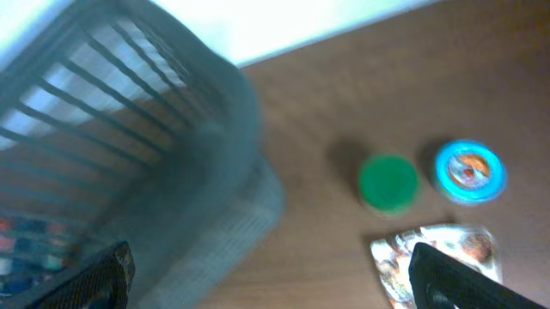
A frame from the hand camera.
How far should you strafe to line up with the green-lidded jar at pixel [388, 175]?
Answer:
right by 5.3 inches
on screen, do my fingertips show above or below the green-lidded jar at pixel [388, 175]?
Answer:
below
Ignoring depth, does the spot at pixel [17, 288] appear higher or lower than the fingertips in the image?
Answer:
lower
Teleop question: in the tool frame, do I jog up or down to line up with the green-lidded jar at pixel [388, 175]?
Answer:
down
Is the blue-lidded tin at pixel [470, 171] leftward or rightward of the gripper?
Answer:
right
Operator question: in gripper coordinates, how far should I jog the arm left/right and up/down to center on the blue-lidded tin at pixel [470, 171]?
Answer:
right by 9.7 inches; down by 3.7 inches
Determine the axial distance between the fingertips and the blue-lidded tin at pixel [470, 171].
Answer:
9.3 inches
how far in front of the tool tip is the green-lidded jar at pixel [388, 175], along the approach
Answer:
8.5 inches
